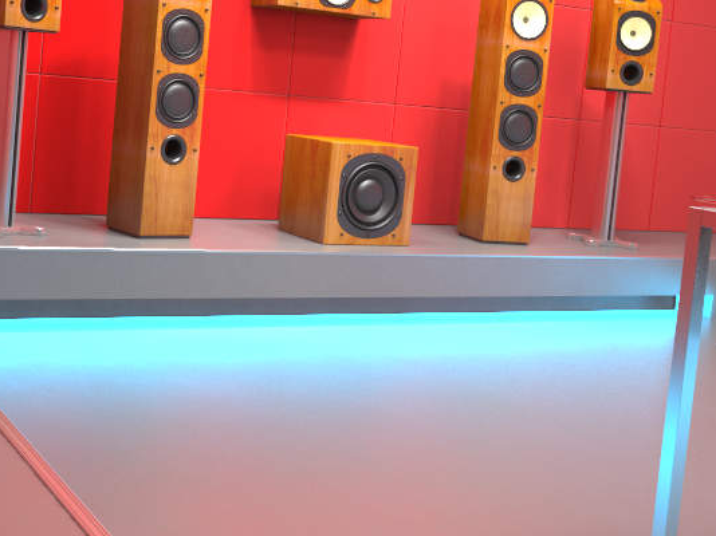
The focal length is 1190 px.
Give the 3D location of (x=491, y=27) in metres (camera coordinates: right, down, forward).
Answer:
(0.52, -0.94, 4.60)

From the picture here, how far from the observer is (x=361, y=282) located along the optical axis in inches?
159

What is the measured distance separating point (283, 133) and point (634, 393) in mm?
1824

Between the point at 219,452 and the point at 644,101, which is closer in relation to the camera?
the point at 219,452

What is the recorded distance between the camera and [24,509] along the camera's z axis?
1461 millimetres

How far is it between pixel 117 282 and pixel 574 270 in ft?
5.90

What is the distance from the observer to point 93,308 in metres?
3.77

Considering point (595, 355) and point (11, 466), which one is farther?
point (595, 355)

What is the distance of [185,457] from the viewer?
251 centimetres

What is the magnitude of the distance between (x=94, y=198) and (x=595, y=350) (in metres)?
1.86

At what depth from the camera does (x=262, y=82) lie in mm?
4584

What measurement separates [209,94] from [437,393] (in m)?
1.75

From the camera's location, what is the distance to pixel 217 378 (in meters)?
3.18

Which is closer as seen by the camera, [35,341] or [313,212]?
[35,341]

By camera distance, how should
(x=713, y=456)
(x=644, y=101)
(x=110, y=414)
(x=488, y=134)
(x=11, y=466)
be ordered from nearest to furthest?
(x=11, y=466), (x=110, y=414), (x=713, y=456), (x=488, y=134), (x=644, y=101)

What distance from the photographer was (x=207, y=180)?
454cm

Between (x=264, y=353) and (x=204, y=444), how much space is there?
0.93 meters

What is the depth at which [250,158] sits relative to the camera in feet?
15.1

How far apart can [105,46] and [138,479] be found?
7.52 ft

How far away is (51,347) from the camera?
3.32m

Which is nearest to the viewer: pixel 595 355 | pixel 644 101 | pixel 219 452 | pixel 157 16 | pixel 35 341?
pixel 219 452

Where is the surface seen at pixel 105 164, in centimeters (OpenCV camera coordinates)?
(-93, -38, 432)

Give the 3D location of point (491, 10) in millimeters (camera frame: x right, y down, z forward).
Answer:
(521, -1007, 4609)
